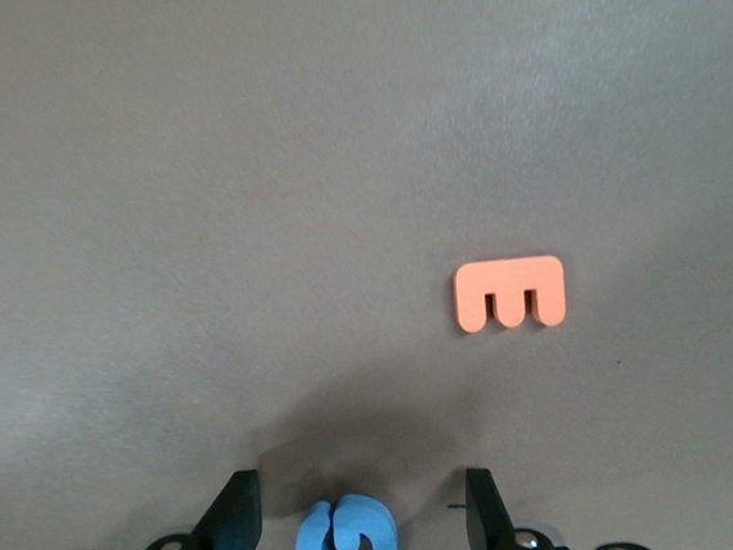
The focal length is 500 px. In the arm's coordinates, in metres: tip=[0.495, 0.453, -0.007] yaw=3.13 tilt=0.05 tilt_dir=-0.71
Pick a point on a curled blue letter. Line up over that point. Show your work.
Curled blue letter: pixel (347, 549)
Going straight down, the gripper lands at: (361, 489)
Offset right in the picture ≈ -0.004 m
Offset up in the picture ≈ -0.012 m
Picture right, in the arm's axes = (cos(yaw), sin(yaw)) = (cos(3.13), sin(3.13)) = (-1.000, 0.012)
Picture up, in the arm's axes = (-sin(yaw), cos(yaw)) = (-0.012, -1.000)
Move = offset right × picture right + offset up × picture up = -0.004 × (-1.000, 0.012) + (-0.012) × (-0.012, -1.000) = (0.004, 0.012) m
Target = tip + move = (0.495, 0.453) + (0.004, 0.012) = (0.499, 0.465) m
Length of the move = √(0.004² + 0.012²) = 0.013 m
Lined up to begin with (within 0.02 m)? 0.013 < 0.02, so yes
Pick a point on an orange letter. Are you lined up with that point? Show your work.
Orange letter: pixel (509, 292)
Going straight down, the gripper lands at: (361, 489)
Offset right in the picture ≈ 0.045 m
Offset up in the picture ≈ 0.066 m
Picture right, in the arm's axes = (cos(yaw), sin(yaw)) = (cos(3.13), sin(3.13)) = (-1.000, 0.012)
Picture up, in the arm's axes = (-sin(yaw), cos(yaw)) = (-0.012, -1.000)
Move = offset right × picture right + offset up × picture up = 0.045 × (-1.000, 0.012) + 0.066 × (-0.012, -1.000) = (-0.046, -0.065) m
Target = tip + move = (0.495, 0.453) + (-0.046, -0.065) = (0.449, 0.388) m
Length of the move = √((-0.046)² + (-0.065)²) = 0.080 m
Lined up (within 0.02 m)? 0.080 ≥ 0.02, so no
